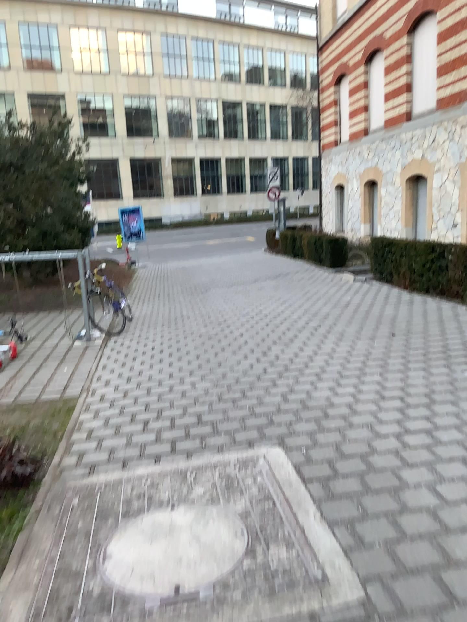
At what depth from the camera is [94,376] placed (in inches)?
195

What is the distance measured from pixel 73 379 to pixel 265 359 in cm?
183

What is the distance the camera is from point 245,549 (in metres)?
2.24

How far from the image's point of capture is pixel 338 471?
9.35 feet

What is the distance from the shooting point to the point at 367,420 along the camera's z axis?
3486 millimetres

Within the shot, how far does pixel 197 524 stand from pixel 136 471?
2.38 feet

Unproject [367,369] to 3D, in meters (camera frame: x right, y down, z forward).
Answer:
(1.17, 0.56, 4.47)

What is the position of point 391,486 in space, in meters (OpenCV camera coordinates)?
(0.82, 0.93, 2.65)

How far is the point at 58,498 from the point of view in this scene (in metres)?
2.82

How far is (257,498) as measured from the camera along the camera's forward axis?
2.63m

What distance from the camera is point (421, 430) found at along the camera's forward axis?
326cm

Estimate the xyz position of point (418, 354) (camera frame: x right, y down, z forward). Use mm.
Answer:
(1690, 460, 4699)

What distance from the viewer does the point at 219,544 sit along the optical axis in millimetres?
2293

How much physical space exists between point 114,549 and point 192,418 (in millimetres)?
1519

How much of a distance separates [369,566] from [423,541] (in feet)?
0.96

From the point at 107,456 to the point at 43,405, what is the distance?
117 cm

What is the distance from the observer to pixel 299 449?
315 cm
